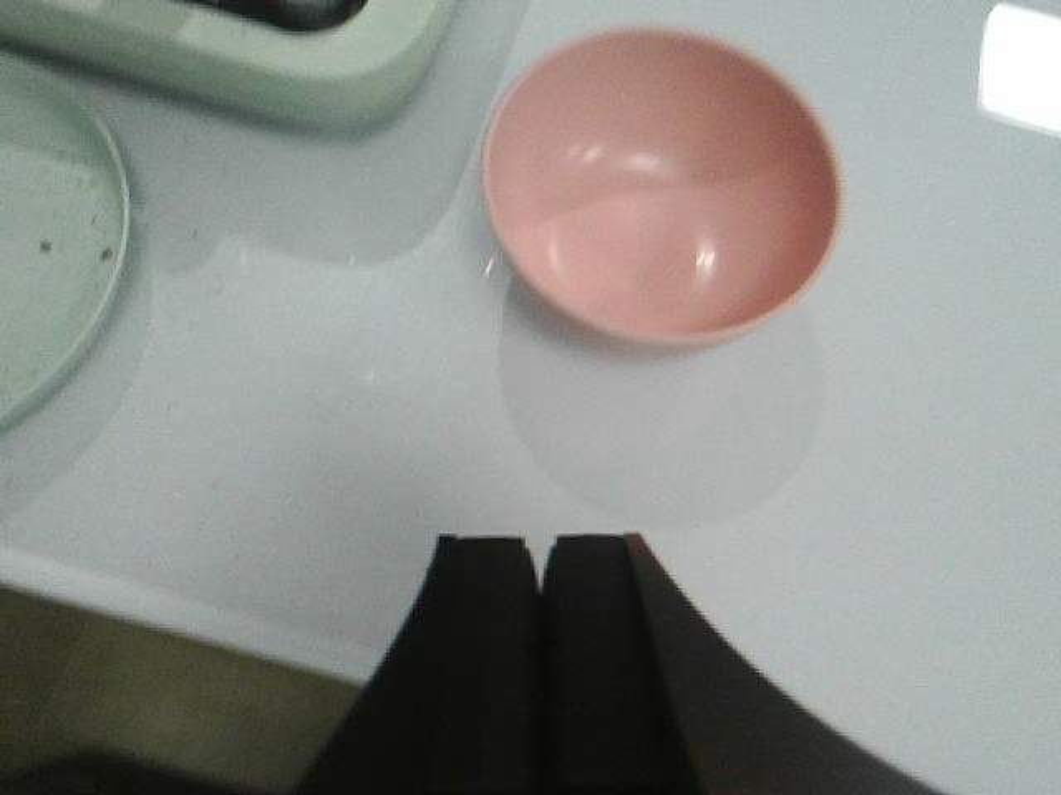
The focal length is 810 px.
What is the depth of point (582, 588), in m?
0.099
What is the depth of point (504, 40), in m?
0.403
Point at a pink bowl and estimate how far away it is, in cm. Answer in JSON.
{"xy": [660, 186], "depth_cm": 35.0}
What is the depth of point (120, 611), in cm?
29.4
